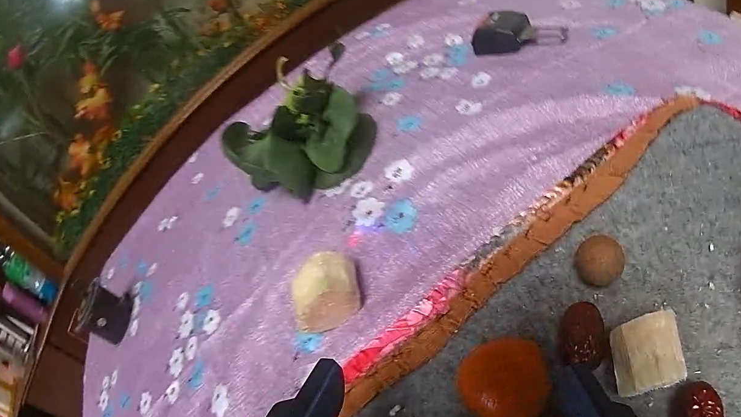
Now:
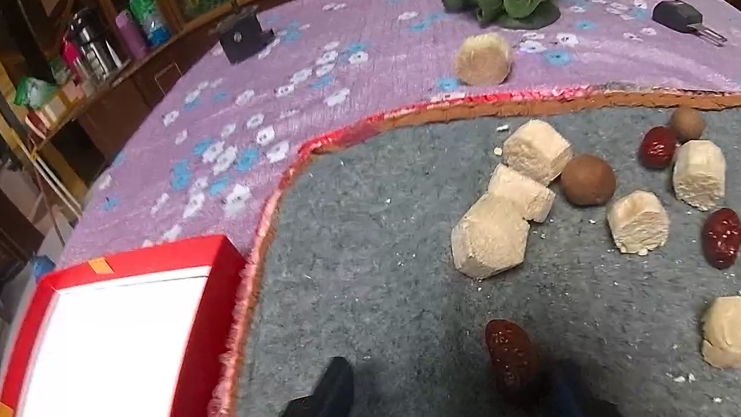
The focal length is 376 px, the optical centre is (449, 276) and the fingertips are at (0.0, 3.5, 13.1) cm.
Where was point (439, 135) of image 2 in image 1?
out of view
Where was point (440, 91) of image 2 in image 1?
[307, 357]
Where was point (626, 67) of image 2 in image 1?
[484, 178]
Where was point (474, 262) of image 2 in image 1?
out of view
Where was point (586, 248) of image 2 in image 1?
out of view
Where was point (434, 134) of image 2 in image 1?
out of view
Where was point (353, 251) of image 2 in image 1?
out of view
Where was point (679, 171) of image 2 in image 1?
[623, 379]
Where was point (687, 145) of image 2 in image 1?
[621, 337]
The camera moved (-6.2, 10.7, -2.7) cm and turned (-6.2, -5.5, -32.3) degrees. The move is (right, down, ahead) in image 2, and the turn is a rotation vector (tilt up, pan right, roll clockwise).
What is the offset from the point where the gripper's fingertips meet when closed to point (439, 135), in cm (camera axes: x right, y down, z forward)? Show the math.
In image 1: out of view, so can't triangulate
Depth by eye ≈ 19.5 cm
Right of the camera ≈ -0.5 cm
Down from the camera ≈ -7.7 cm
Offset = (right, down, depth) − fingertips = (-0.5, -7.7, 19.5) − (0.0, 3.5, 13.1) = (-0.5, -11.2, 6.4) cm
Would closing now pinch that exact spot? no
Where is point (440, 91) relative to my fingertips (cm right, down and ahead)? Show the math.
In image 1: (307, 357)
Lens distortion: too large to triangulate
Depth by eye ≈ 23.6 cm
Right of the camera ≈ -0.6 cm
Down from the camera ≈ -12.7 cm
Offset = (right, down, depth) − fingertips = (-0.6, -12.7, 23.6) − (0.0, 3.5, 13.1) = (-0.6, -16.2, 10.5) cm
Would closing now pinch that exact spot? no
